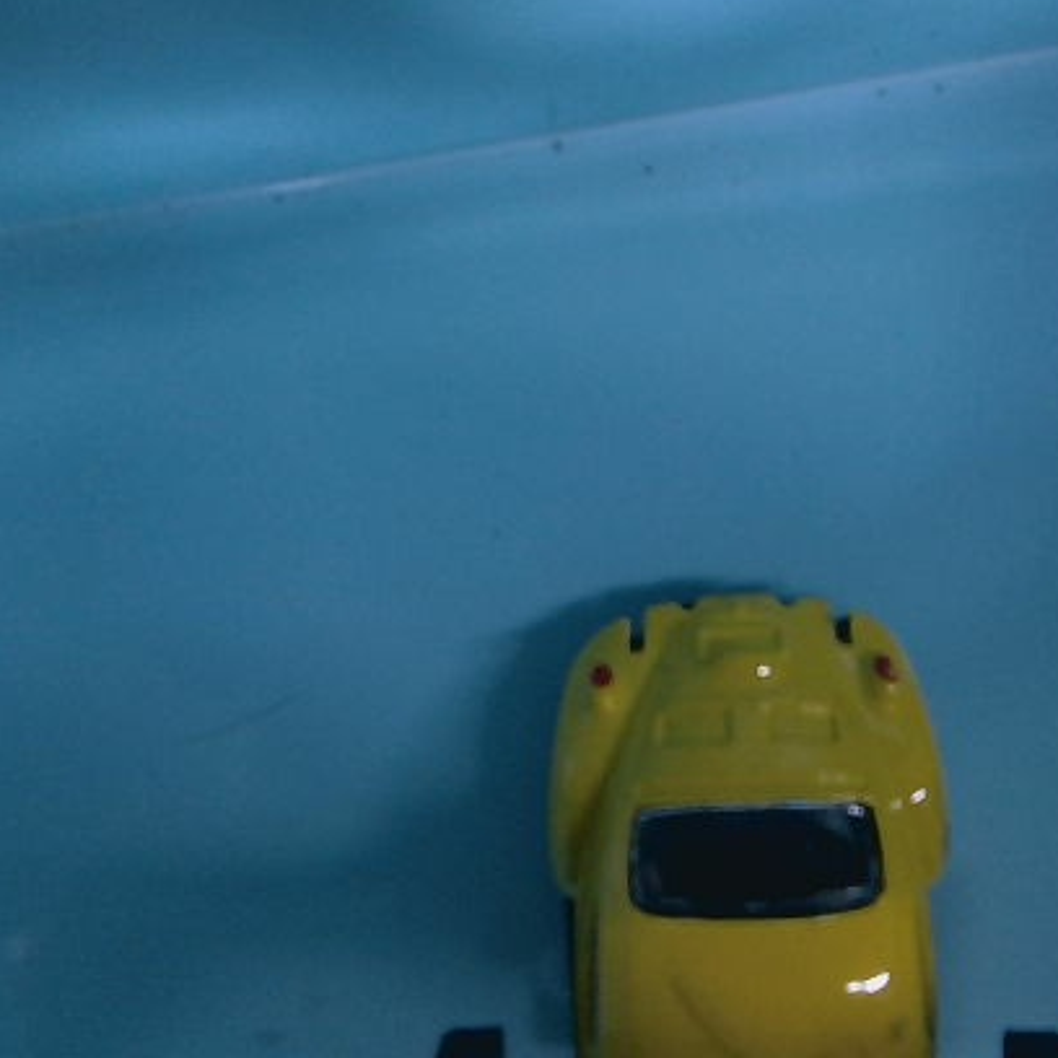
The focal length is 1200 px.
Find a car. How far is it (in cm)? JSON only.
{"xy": [748, 792], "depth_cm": 12.5}
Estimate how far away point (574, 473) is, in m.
0.15
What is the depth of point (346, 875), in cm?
16.3
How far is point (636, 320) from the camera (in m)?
0.15
